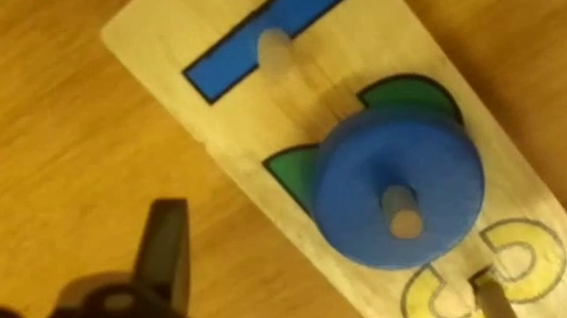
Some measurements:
how wide is the blue disk located at [395, 146], more than 20 mm?
A) No B) Yes
B
